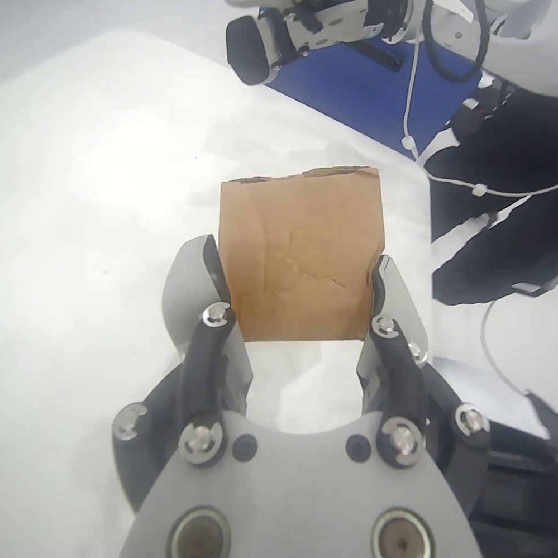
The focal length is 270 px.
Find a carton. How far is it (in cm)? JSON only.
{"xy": [298, 248], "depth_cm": 12.7}
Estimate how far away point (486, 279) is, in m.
0.724
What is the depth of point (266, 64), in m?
0.253
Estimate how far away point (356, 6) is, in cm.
19.0
